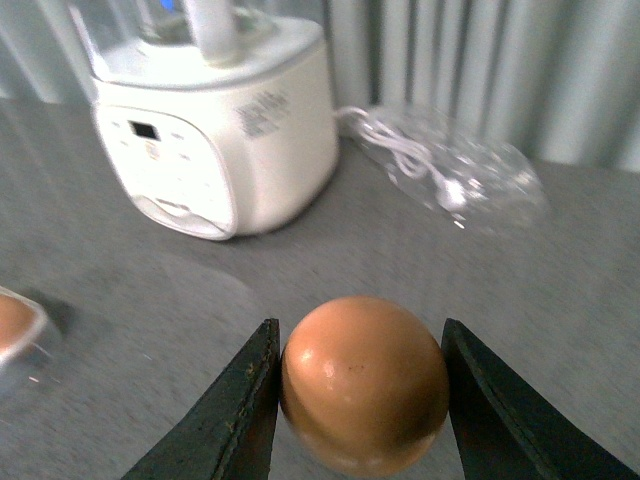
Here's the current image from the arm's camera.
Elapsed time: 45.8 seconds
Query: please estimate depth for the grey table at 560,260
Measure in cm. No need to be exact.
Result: about 37 centimeters
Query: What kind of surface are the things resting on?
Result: They are on a flat, dark grey tabletop.
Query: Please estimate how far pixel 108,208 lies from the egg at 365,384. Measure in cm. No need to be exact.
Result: about 53 centimeters
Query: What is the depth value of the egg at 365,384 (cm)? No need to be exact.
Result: about 8 centimeters
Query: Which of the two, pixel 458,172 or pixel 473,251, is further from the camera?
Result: pixel 458,172
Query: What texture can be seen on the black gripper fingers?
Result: Fine ridges or lines
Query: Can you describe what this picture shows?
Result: Two black gripper fingers are around a smooth, brown, egg-like object above a dark grey surface, with a white appliance, a clear plastic bag and a container holding another brown object further back.
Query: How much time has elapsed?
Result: 45.8 seconds
